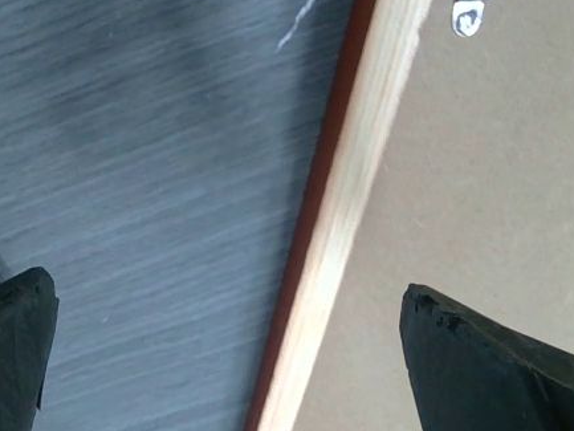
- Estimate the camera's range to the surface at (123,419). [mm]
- 238 mm.
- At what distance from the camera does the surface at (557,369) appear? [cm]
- 9.0 cm.
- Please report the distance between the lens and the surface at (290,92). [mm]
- 174 mm.
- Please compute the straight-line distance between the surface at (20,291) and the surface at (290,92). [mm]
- 96 mm.
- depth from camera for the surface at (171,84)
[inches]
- 6.5 in.
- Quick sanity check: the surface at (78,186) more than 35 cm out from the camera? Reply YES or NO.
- NO.
